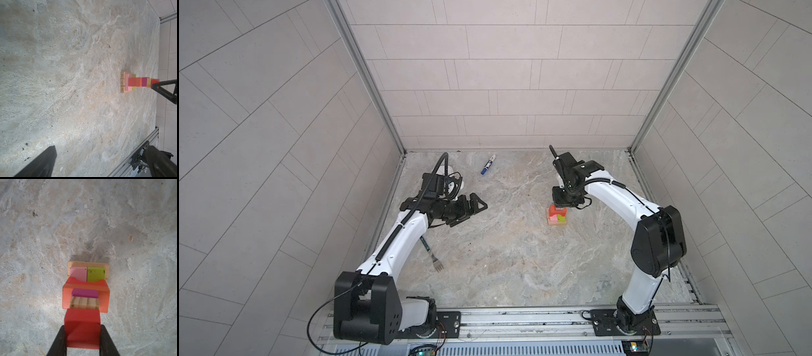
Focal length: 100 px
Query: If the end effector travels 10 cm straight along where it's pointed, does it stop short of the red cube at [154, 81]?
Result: Yes
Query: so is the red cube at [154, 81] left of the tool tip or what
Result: No
